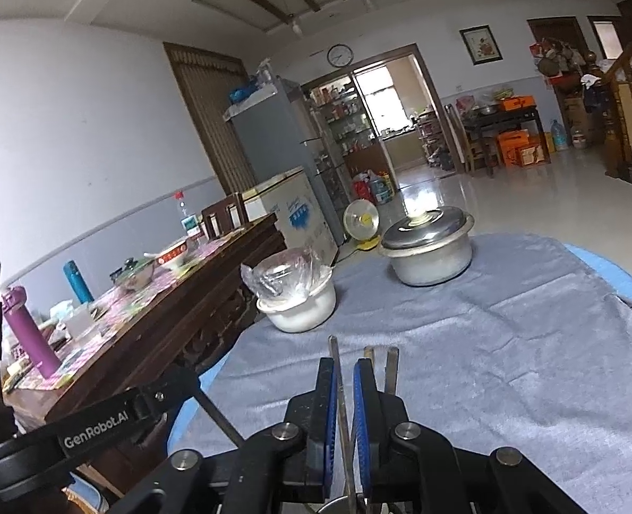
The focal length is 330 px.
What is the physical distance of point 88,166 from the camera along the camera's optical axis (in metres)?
1.50

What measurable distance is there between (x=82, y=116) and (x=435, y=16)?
447.5 cm

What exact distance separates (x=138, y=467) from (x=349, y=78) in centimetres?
502.8

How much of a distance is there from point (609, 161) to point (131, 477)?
12.674 ft

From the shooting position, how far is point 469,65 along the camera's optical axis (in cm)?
367.4

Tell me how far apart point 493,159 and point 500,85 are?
1.16m

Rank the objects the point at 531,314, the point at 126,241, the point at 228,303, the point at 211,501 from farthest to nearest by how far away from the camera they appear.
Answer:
1. the point at 126,241
2. the point at 228,303
3. the point at 531,314
4. the point at 211,501

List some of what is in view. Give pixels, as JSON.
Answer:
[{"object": "single upright metal chopstick", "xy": [339, 376]}]

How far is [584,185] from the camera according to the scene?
84.48 inches

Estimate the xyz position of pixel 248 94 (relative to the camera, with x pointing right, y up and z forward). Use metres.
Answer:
(-0.694, 1.619, 2.932)

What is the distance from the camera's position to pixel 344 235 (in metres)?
3.33

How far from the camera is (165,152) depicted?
2.17 meters

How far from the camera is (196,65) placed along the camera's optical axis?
276.9cm

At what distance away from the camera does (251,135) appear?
3091mm

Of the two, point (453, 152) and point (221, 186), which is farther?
point (453, 152)

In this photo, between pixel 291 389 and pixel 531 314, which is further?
pixel 291 389

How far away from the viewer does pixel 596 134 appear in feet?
9.75

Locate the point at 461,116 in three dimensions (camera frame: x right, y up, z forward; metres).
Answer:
(1.949, 1.981, 3.885)
